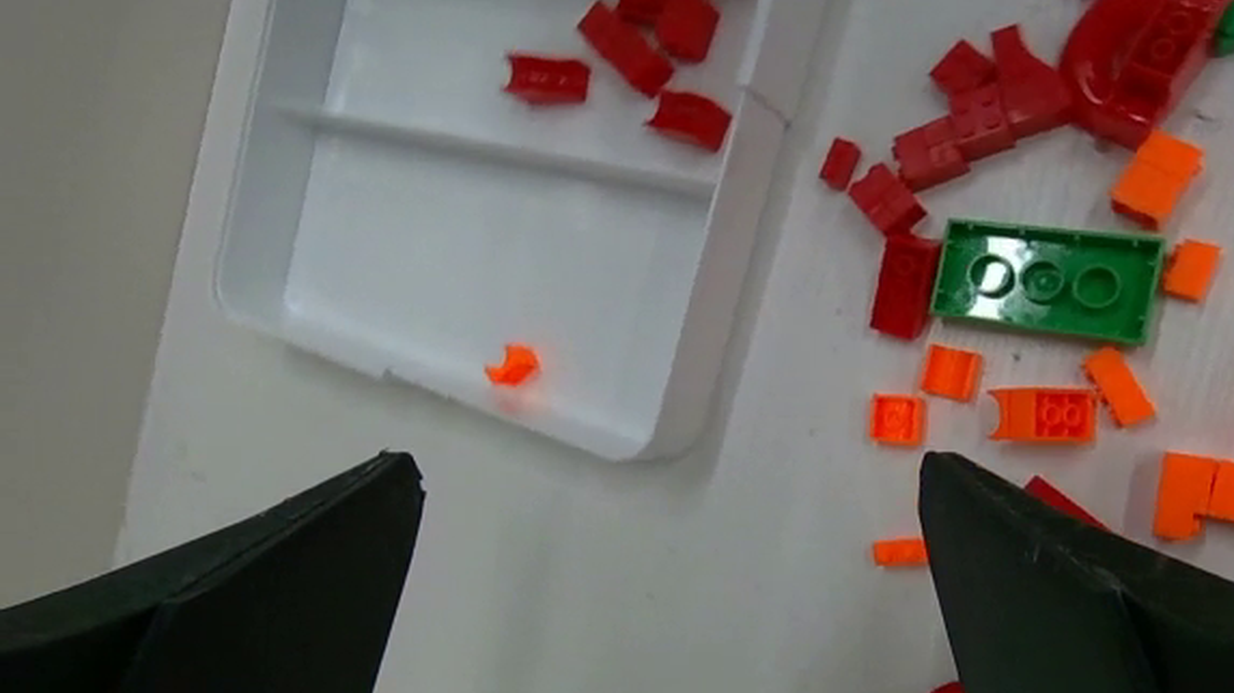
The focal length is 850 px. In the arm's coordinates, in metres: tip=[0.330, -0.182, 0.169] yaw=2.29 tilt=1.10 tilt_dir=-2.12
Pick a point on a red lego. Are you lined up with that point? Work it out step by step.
Red lego: at (912, 259)
Spot straight below the gripper: (914, 478)
Gap right in the picture ≈ 0.007 m
Gap up in the picture ≈ 0.071 m
Picture right, in the arm's axes = (cos(yaw), sin(yaw)) = (cos(2.29), sin(2.29)) = (-0.659, 0.752)
Picture up, in the arm's axes = (-sin(yaw), cos(yaw)) = (-0.752, -0.659)
Move = gap right × picture right + gap up × picture up = 0.007 × (-0.659, 0.752) + 0.071 × (-0.752, -0.659) = (-0.058, -0.042) m
New position = tip + move = (0.330, -0.182) + (-0.058, -0.042) = (0.272, -0.224) m
Distance to move = √((-0.058)² + (-0.042)²) = 0.072 m
Lined up (within 0.02 m)? 0.072 ≥ 0.02, so no
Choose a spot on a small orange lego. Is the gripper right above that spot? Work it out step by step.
Small orange lego: at (896, 416)
Spot straight below the gripper: (914, 478)
Gap right in the picture ≈ -0.002 m
Gap up in the picture ≈ 0.020 m
Picture right, in the arm's axes = (cos(yaw), sin(yaw)) = (cos(2.29), sin(2.29)) = (-0.659, 0.752)
Picture up, in the arm's axes = (-sin(yaw), cos(yaw)) = (-0.752, -0.659)
Move = gap right × picture right + gap up × picture up = -0.002 × (-0.659, 0.752) + 0.020 × (-0.752, -0.659) = (-0.014, -0.015) m
New position = tip + move = (0.330, -0.182) + (-0.014, -0.015) = (0.316, -0.197) m
Distance to move = √((-0.014)² + (-0.015)²) = 0.021 m
Lined up (within 0.02 m)? 0.021 ≥ 0.02, so no
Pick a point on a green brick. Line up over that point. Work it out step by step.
Green brick: at (1017, 276)
Spot straight below the gripper: (914, 478)
Gap right in the picture ≈ 0.038 m
Gap up in the picture ≈ 0.062 m
Picture right, in the arm's axes = (cos(yaw), sin(yaw)) = (cos(2.29), sin(2.29)) = (-0.659, 0.752)
Picture up, in the arm's axes = (-sin(yaw), cos(yaw)) = (-0.752, -0.659)
Move = gap right × picture right + gap up × picture up = 0.038 × (-0.659, 0.752) + 0.062 × (-0.752, -0.659) = (-0.072, -0.012) m
New position = tip + move = (0.330, -0.182) + (-0.072, -0.012) = (0.258, -0.194) m
Distance to move = √((-0.072)² + (-0.012)²) = 0.073 m
Lined up before the move (within 0.02 m)? 0.073 ≥ 0.02, so no
